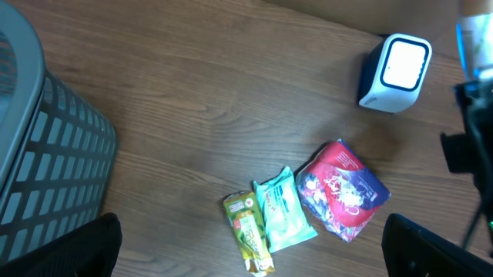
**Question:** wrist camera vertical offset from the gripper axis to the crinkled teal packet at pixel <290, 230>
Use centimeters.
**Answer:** Down by 25.9 centimeters

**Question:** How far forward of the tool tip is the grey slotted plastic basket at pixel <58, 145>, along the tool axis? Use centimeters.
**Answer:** 15.4 centimeters

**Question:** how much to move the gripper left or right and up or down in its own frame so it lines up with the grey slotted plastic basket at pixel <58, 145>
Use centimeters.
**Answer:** Left by 19.3 centimeters / down by 4.5 centimeters

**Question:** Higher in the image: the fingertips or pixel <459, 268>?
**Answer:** The fingertips

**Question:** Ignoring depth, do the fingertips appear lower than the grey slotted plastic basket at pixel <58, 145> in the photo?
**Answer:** Yes

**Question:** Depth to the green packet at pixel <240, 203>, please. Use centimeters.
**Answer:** 41.6 centimeters

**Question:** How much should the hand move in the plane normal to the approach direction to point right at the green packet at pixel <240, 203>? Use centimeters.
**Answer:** Left by 1.2 centimeters / down by 20.6 centimeters

